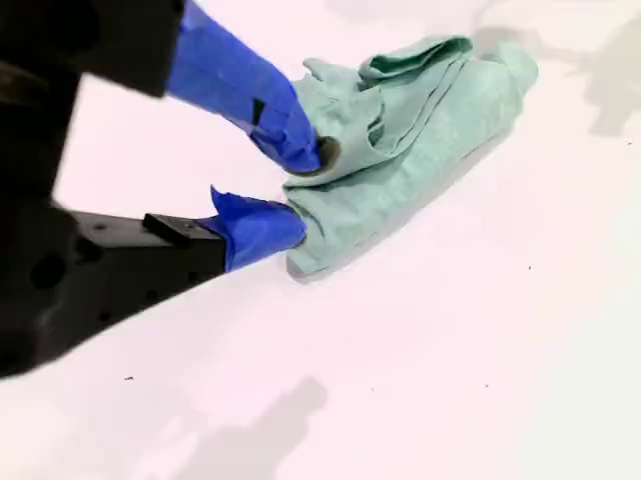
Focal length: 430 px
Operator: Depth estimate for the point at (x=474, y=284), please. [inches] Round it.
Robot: 10 inches.
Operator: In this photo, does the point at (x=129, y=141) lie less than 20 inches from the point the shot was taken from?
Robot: Yes.
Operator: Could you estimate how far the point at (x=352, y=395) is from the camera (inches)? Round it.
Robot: 9 inches.
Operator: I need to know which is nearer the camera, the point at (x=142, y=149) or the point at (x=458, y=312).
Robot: The point at (x=458, y=312).
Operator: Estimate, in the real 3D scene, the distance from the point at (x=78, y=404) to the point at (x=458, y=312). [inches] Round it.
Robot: 9 inches.
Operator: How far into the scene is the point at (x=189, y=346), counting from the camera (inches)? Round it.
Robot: 11 inches.
